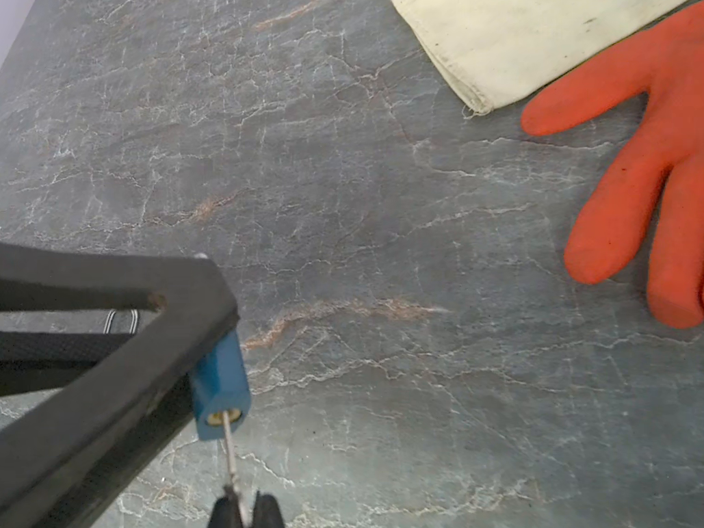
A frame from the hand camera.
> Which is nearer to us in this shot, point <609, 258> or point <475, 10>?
Point <609, 258>
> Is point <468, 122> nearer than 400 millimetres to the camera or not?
Yes
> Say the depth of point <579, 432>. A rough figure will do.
236 millimetres
